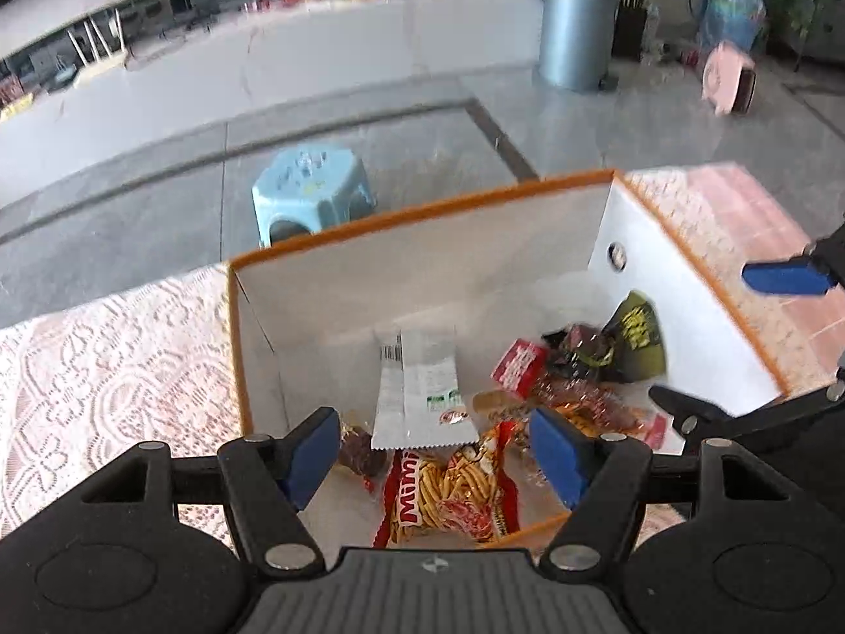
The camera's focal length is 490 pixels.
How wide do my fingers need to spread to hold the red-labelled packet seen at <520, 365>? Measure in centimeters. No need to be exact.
Just about 3 centimeters.
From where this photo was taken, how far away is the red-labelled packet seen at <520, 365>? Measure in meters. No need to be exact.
I'd estimate 0.34 meters.
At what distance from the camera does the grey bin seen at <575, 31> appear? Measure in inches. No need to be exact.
The depth is 51 inches.
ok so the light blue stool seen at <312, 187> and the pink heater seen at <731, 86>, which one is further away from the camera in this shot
The pink heater is further away.
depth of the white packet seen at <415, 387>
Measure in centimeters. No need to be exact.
Somewhere near 32 centimeters.
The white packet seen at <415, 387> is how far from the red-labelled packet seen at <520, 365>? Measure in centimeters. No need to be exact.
Roughly 8 centimeters in a straight line.
